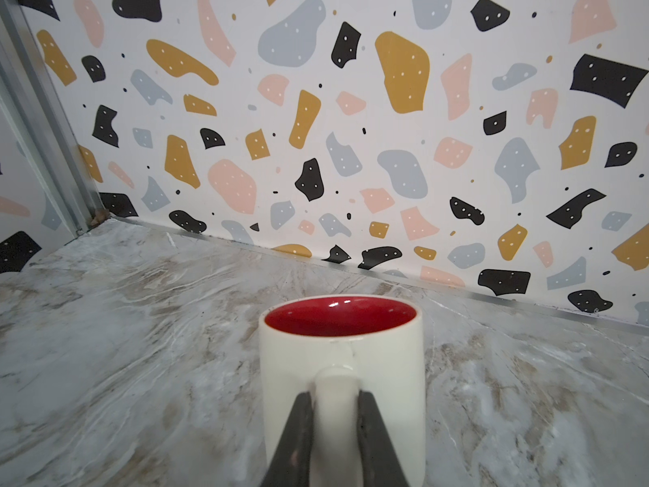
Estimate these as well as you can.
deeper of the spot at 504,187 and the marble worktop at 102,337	The spot at 504,187.
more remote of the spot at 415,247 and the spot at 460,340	The spot at 415,247.
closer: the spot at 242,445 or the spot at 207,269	The spot at 242,445.
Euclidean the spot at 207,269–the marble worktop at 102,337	9.8 cm.
